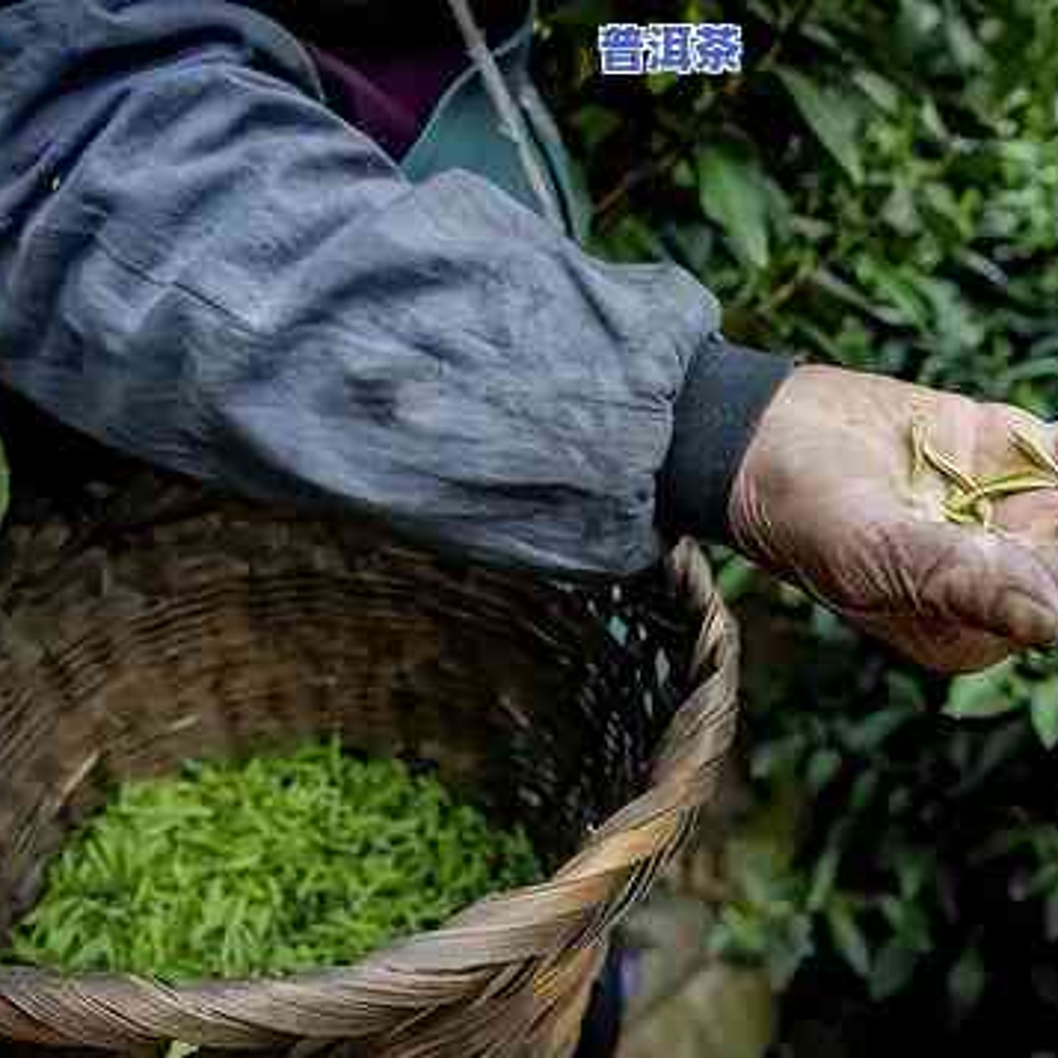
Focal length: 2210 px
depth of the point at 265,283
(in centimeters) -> The depth is 70.8 centimeters.
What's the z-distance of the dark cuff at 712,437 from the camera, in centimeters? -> Maybe 76.8 centimeters.
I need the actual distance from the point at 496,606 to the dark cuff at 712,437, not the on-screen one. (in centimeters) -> Close to 23.7 centimeters.
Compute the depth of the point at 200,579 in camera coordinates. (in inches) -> 38.1 inches, roughly.
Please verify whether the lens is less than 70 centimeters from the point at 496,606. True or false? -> false
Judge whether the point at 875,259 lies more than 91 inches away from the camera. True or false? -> false
